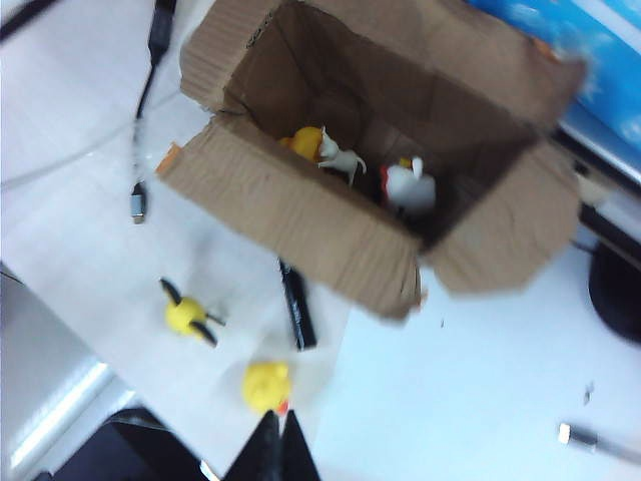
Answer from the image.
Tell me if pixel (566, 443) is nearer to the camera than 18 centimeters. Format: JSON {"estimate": false}
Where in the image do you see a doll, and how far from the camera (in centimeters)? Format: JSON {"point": [341, 158], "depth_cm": 40.4}
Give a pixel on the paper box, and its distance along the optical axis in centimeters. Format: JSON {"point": [300, 215], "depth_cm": 30.3}
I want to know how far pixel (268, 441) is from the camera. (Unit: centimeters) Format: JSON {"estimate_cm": 8.4}
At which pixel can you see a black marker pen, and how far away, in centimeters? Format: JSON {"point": [296, 306], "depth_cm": 39.0}
